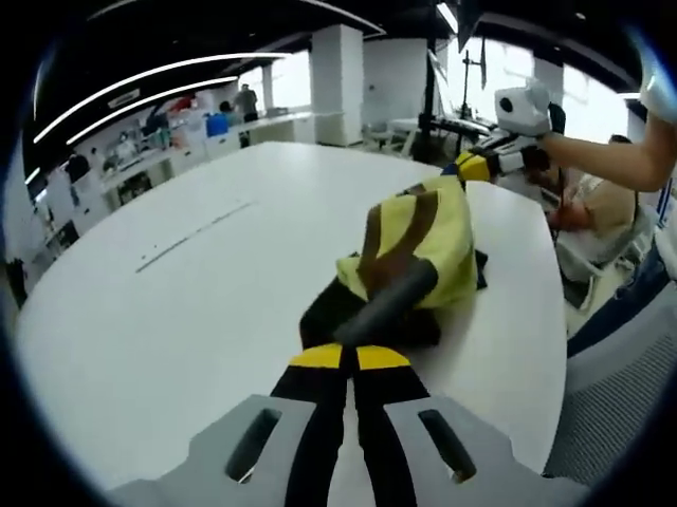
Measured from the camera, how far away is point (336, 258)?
0.926 ft

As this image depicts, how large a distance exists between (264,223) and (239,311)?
0.590ft

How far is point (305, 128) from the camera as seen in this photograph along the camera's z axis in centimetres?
262.2

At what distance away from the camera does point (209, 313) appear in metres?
0.210

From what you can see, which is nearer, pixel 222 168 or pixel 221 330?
pixel 221 330

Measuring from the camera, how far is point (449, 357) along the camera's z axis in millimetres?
171

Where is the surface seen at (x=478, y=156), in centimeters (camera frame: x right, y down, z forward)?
(15.9, -11.4, 22.4)

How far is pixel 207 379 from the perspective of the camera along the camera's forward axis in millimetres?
149

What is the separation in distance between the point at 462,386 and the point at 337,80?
163.70 inches

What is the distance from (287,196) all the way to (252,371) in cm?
35.0

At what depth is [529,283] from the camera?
231 millimetres

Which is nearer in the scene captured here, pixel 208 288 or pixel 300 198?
pixel 208 288

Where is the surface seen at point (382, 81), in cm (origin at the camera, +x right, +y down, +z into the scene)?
(66.7, -328.9, 345.0)

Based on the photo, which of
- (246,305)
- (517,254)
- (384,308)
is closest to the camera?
(384,308)

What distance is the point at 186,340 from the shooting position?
0.178m

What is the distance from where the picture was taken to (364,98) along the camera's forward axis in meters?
3.835

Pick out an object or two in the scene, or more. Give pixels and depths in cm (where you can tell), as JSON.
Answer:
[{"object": "table", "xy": [190, 285], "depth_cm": 24.0}, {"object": "garment", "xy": [407, 268]}]

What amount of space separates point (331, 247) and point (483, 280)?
0.201 m
